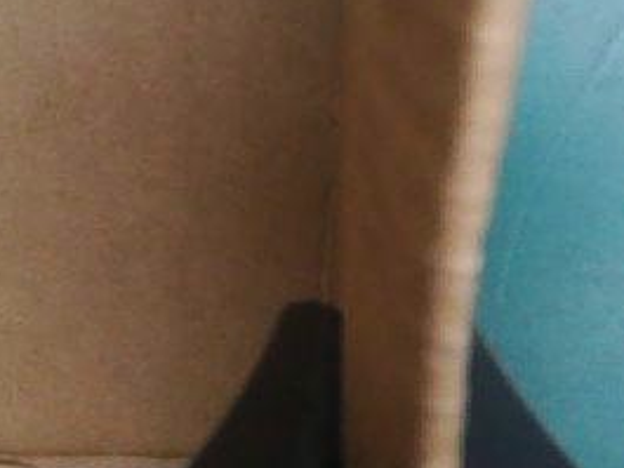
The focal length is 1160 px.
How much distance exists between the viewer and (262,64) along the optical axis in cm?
16.2

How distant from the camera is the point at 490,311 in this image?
0.597ft

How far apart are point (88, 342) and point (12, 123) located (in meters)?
0.034

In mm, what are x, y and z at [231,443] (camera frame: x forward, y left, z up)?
(94, 6, -16)

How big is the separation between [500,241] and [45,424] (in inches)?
2.87

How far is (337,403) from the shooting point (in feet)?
0.336

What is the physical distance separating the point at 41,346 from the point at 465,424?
0.096 m

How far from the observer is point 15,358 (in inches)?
6.94

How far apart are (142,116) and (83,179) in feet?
0.041

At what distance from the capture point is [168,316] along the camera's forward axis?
0.174m

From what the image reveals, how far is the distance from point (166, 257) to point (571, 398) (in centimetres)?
6.7

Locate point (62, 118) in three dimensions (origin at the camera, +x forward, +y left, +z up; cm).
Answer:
(16.6, 3.5, 1.6)

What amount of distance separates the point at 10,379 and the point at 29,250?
0.020 m

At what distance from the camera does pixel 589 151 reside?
17.4 centimetres

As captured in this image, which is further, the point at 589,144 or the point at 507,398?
the point at 589,144

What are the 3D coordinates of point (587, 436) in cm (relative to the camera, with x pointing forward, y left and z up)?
(18.7, -4.3, -3.1)

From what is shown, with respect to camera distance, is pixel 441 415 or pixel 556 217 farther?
pixel 556 217

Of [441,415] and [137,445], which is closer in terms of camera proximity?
[441,415]

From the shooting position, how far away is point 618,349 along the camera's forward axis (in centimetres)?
18.3

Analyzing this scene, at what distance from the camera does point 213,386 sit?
0.580 ft

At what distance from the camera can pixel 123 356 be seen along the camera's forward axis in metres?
0.176
